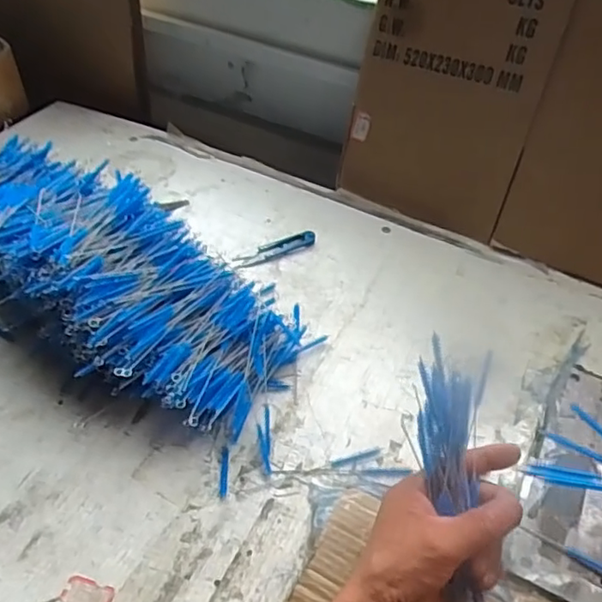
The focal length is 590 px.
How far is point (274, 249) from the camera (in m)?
0.690
